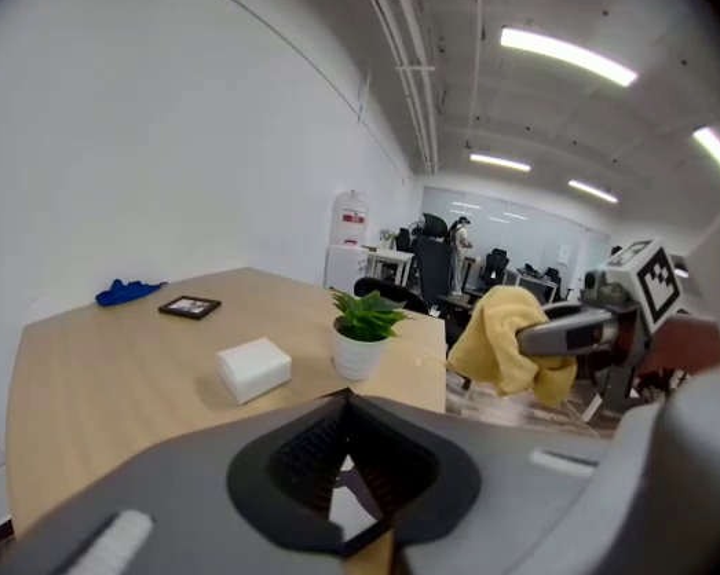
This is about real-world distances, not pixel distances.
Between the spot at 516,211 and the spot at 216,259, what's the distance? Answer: 524.5 centimetres
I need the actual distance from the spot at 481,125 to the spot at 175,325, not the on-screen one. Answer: 525.9 centimetres
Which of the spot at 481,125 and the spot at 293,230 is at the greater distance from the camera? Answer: the spot at 481,125
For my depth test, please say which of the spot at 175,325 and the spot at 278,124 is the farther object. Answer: the spot at 278,124
